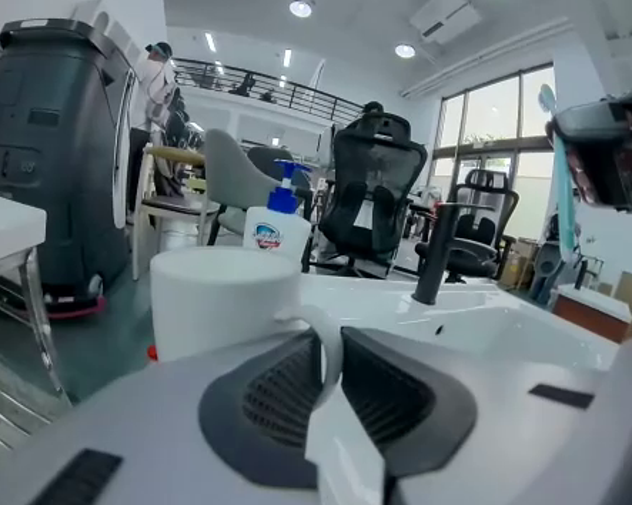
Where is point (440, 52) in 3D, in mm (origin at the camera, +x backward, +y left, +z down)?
(-3616, -3225, -5129)

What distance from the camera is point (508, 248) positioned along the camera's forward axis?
103.3 centimetres

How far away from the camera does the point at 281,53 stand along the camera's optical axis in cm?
440.7

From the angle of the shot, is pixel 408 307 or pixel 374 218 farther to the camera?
pixel 374 218

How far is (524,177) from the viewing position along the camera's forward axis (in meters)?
2.851

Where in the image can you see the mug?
[220, 297]

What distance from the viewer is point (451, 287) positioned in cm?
45.4

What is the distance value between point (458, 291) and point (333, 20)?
663.6cm

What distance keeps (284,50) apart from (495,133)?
5.759 meters

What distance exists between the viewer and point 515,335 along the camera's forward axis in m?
0.361

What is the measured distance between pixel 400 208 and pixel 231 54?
680.4 centimetres

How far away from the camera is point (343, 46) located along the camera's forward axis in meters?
4.149

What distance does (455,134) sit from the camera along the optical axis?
428.9 centimetres

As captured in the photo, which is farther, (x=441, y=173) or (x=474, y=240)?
(x=441, y=173)

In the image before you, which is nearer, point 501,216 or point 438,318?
point 438,318

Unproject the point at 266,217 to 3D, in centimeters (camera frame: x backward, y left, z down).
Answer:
(-21.6, 5.2, -3.5)

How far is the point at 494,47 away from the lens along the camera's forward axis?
7.611 feet

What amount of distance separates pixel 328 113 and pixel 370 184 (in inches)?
202.13
